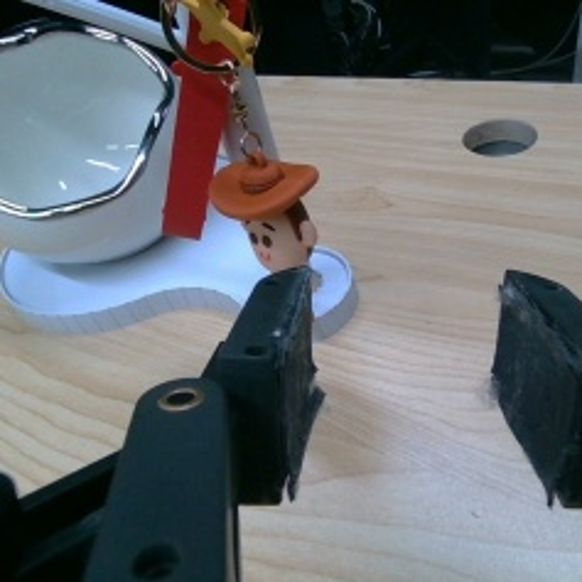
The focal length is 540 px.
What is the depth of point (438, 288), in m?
0.27
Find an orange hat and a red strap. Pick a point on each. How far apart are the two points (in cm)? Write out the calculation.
Orange hat: at (256, 187), depth ≈ 18.8 cm
Red strap: at (202, 106), depth ≈ 18.5 cm
Difference across the image ≈ 3.3 cm
Depth difference = 18.8 − 18.5 = 0.3 cm
Total distance = √(difference across the image² + depth difference²) = √(3.3² + 0.3²) = 3.3 cm
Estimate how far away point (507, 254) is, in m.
0.28
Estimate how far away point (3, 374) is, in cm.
28.2
